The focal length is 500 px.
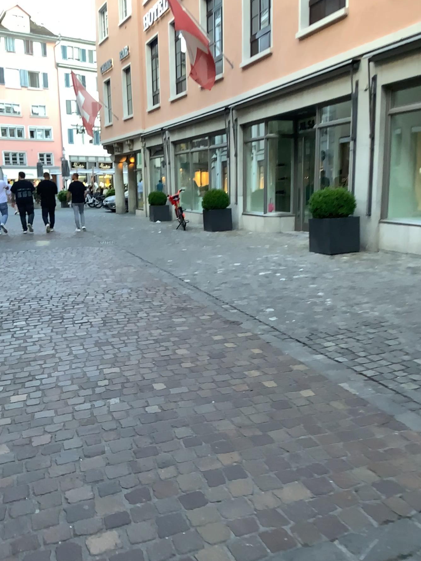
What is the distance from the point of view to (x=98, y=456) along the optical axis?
90.8 inches

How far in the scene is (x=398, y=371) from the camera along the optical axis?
3.31 metres

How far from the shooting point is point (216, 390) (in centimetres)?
305

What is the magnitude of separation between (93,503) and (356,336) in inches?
106

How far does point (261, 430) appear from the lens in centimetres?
253

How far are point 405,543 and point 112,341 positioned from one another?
2770 millimetres

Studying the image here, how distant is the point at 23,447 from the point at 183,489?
34.9 inches

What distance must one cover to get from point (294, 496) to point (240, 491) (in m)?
0.21

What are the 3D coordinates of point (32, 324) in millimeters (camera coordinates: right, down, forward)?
(-1634, 406, 4628)

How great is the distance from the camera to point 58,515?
75.1 inches

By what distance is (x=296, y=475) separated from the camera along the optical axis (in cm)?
212

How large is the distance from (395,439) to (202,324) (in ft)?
7.63

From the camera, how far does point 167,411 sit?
277cm

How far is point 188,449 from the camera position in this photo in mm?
2356

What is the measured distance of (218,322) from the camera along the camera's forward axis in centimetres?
458

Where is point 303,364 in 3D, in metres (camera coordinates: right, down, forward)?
(0.65, 0.58, 3.50)

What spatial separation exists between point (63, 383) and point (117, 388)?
38 cm

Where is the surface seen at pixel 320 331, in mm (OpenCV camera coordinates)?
(923, 430, 4228)
